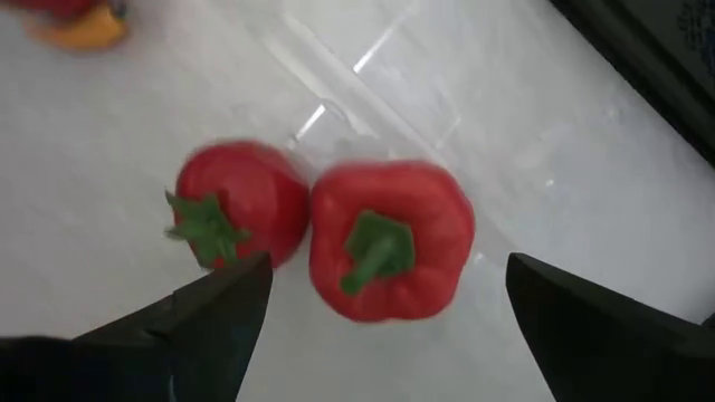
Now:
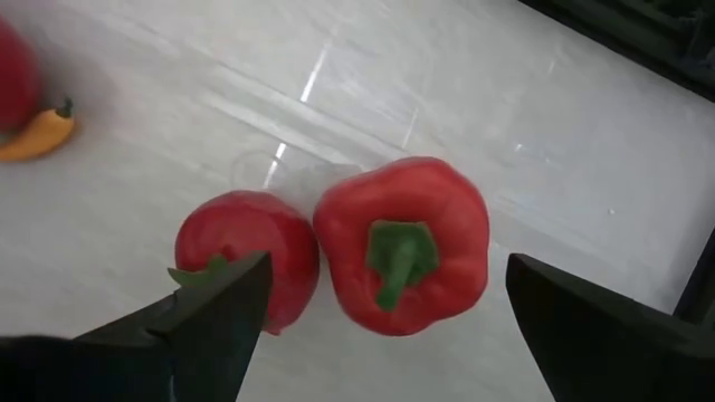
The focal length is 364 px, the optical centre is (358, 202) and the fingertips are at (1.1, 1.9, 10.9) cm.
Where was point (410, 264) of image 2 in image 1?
[384, 260]
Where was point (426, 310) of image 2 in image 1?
[386, 306]
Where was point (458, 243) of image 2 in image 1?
[436, 255]
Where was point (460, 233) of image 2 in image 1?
[441, 246]
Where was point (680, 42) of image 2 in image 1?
out of view
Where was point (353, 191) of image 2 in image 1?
[355, 176]
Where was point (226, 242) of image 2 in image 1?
[224, 186]
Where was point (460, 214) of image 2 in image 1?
[446, 229]
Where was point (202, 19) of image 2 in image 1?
out of view
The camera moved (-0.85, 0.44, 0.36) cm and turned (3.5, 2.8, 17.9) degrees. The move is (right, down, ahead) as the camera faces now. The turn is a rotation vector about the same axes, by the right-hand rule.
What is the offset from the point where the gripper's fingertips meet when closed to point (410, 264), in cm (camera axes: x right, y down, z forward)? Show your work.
In image 1: (384, 260)
Lens distortion: small
With the camera's turn undone = (384, 260) rotated by (-3.5, -2.8, -17.9) degrees = (387, 274)
Disparity in x = 387 - 410 = -23 px
Pixels from centre = 387 - 358 = 29 px
Depth = (focal length * move right - pixels from centre * move ahead) / disparity = (364 * (-0.85) - 29 * 0.36) / (-23) = (-309.4 - 10.44) / (-23) = -319.84 / (-23) = 13.9 cm
Right of the camera = (x - centre x) * depth / focal length = (410 - 358) * 13.9 / 364 = 2.0 cm
Down from the camera = (y - centre y) * depth / focal length = (264 - 202) * 13.9 / 364 = 2.4 cm
From the fingertips = (right, down, depth) - fingertips = (2.0, 2.4, 13.9) - (1.1, 1.9, 10.9) = (0.9, 0.5, 3.0) cm
Between the fingers? no
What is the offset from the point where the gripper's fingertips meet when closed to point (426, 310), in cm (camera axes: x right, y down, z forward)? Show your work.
In image 1: (386, 306)
Lens distortion: small
With the camera's turn undone = (386, 306) rotated by (-3.5, -2.8, -17.9) degrees = (403, 318)
Disparity in x = 403 - 426 = -23 px
Pixels from centre = 403 - 358 = 45 px
Depth = (focal length * move right - pixels from centre * move ahead) / disparity = (364 * (-0.85) - 45 * 0.36) / (-23) = (-309.4 - 16.2) / (-23) = -325.6 / (-23) = 14.2 cm
Right of the camera = (x - centre x) * depth / focal length = (426 - 358) * 14.2 / 364 = 2.7 cm
Down from the camera = (y - centre y) * depth / focal length = (310 - 202) * 14.2 / 364 = 4.2 cm
From the fingertips = (right, down, depth) - fingertips = (2.7, 4.2, 14.2) - (1.1, 1.9, 10.9) = (1.6, 2.3, 3.3) cm
Between the fingers? no
